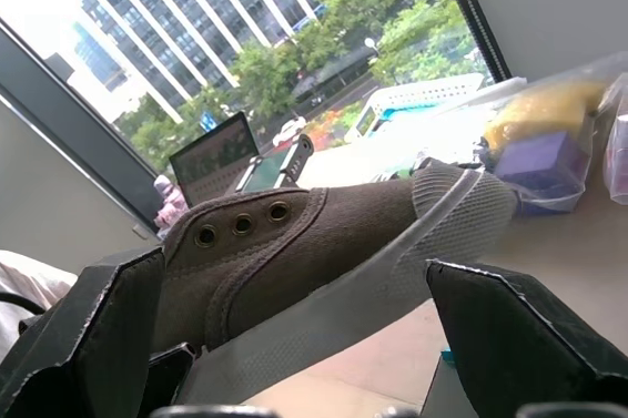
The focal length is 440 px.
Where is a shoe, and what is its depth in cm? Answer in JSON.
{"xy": [281, 277], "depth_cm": 13.6}
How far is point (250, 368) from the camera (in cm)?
13.4
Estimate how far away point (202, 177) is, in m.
0.934
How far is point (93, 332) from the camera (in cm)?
6.2
